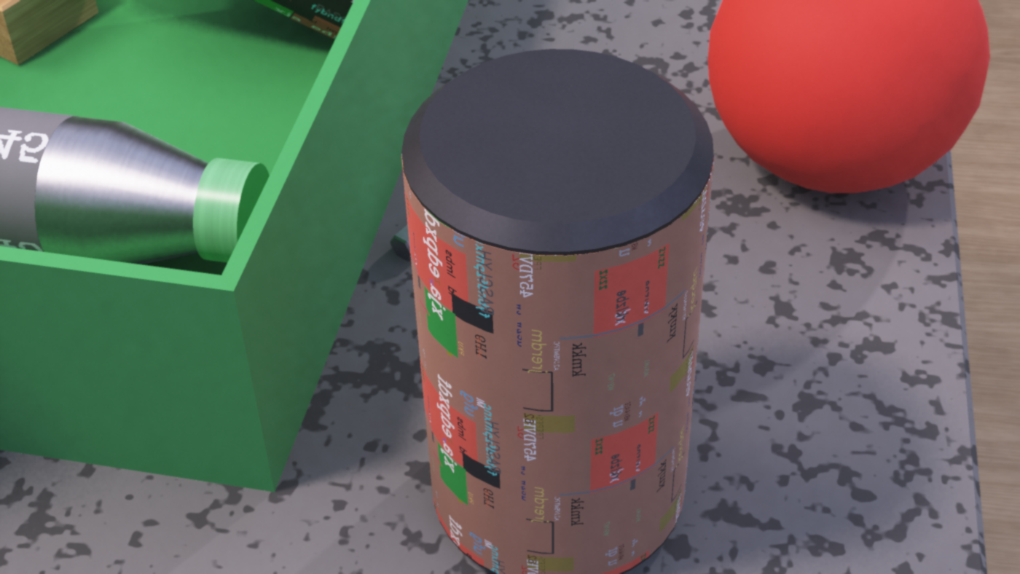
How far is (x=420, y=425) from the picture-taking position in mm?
435

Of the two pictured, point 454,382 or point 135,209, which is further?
point 135,209

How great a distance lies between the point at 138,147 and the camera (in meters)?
0.455

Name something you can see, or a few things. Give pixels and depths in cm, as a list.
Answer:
- bottle (116,191): 44.8 cm

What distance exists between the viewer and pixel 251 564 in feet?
1.323

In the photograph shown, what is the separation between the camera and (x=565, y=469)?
359mm

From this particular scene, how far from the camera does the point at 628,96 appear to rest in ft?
1.115

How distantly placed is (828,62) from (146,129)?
8.90 inches

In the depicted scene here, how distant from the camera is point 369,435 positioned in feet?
1.421

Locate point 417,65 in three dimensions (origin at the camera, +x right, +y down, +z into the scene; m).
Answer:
(-0.030, -0.072, 0.517)

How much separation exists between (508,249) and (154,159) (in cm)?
17.6

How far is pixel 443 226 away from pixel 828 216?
20.6cm

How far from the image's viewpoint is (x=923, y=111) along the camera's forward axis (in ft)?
1.485

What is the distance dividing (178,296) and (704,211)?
127 mm

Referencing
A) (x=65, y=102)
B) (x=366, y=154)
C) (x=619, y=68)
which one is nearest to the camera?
(x=619, y=68)

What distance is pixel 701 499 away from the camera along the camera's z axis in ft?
1.361

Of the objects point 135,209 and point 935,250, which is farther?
point 935,250

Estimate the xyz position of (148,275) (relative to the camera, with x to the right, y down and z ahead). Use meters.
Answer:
(-0.085, -0.003, 0.372)
